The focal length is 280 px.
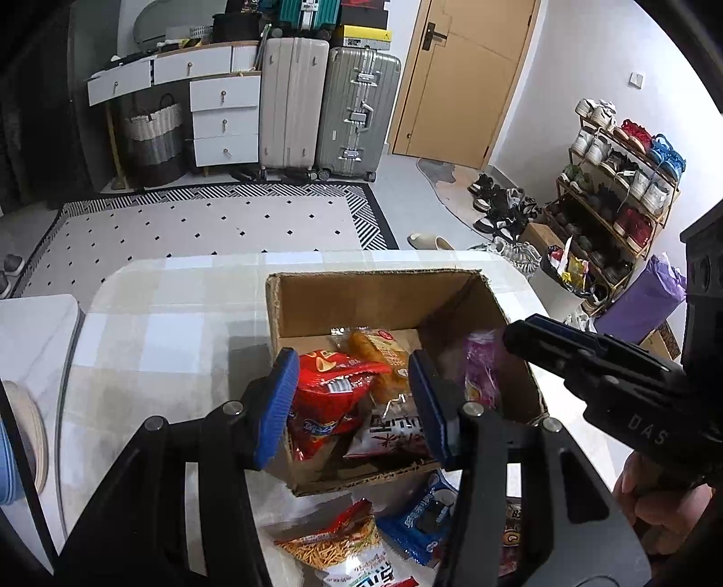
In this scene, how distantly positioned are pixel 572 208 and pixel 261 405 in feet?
6.491

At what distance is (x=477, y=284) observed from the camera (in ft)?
0.854

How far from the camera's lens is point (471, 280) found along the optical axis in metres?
0.263

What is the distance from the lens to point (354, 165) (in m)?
1.519

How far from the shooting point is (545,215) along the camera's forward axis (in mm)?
1469

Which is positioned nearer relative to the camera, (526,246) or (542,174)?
(526,246)

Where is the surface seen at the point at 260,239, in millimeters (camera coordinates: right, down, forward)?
(-395, -184, 1113)

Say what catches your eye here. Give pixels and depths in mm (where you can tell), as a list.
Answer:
- orange pastry packet [380, 352]: 245 mm
- purple packet [481, 366]
- blue cookie packet [420, 519]
- checked tablecloth [172, 334]: 266 mm
- red chip bag [335, 389]: 188 mm
- shoe rack [619, 190]

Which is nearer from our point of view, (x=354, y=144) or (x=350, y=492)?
(x=350, y=492)

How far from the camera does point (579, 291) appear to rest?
2.532ft

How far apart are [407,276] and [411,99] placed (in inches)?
80.94

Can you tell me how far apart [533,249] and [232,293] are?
4.667 feet

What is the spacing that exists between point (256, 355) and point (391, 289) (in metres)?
0.158

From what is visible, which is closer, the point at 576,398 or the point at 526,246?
the point at 576,398

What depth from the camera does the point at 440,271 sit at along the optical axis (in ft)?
0.808

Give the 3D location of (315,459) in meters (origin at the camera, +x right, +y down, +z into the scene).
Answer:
(-0.036, 0.163, 0.217)

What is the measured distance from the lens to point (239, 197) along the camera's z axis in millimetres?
1291

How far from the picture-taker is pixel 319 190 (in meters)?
1.463
